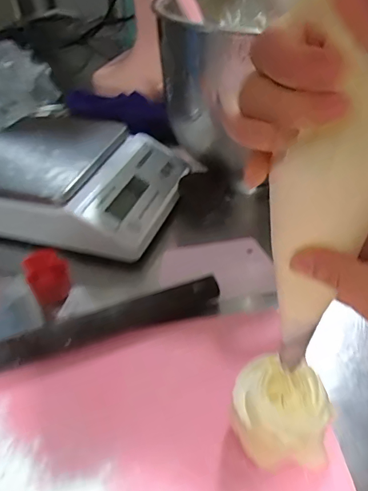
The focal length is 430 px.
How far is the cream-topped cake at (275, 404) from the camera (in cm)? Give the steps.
Endpoints: (275, 353), (275, 467)
Real span ≈ 8.3 cm
Span in the image = 467 - 353 = 114 px
Distance = focal length · real span / span in the image = 430 · 8.3 / 114 = 31.3 cm
